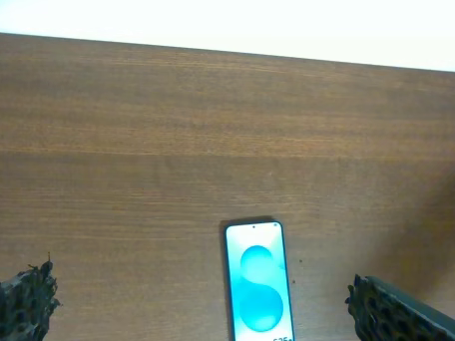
What lateral offset separates the phone at <254, 244> from the gripper's fingertips (millimeters)? Just the number. Count right as positive. +58
how far is the phone at <254, 244> in front of gripper along the direction its pointing
Give it in millimeters. Just the number. 254
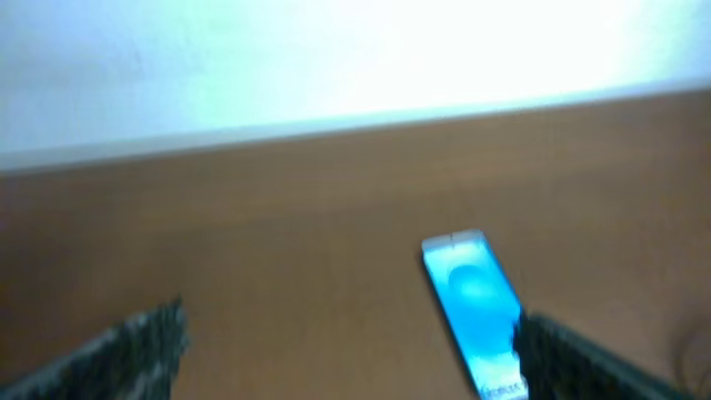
What lateral offset separates the phone at <480, 303> from the gripper's fingertips (millimeters)? Just the number. Use signs: + is right. +122
how far is the phone at <480, 303> in front of gripper along the direction its pointing
Give it in millimeters. Just the number. 202
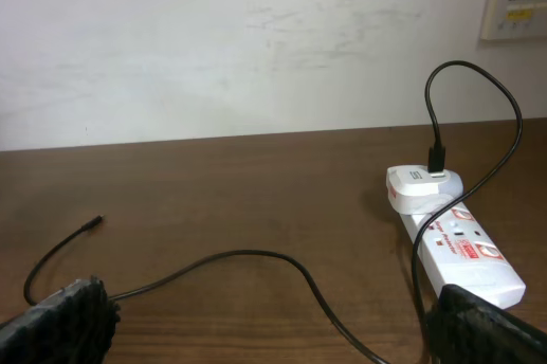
What lateral offset separates the white adapter at <463, 261> from the gripper's fingertips (millimeters)? Just the number. Use signs: + is right. +162
how far is the white adapter at <463, 261> in front of gripper along the direction its pointing
Give it in millimeters. Just the number. 164
